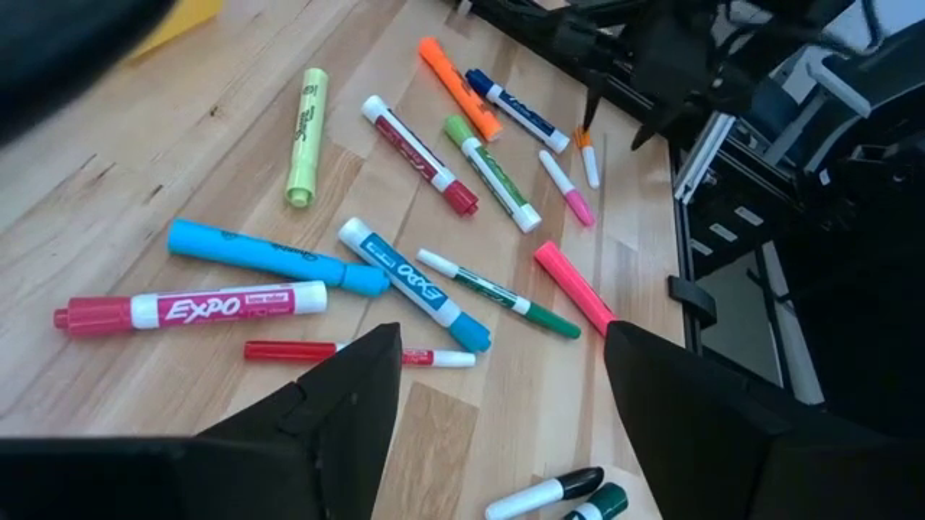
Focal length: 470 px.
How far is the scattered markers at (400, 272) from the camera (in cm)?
30.0
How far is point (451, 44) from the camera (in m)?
0.485
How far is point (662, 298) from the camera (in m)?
0.436
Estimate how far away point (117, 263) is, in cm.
24.0
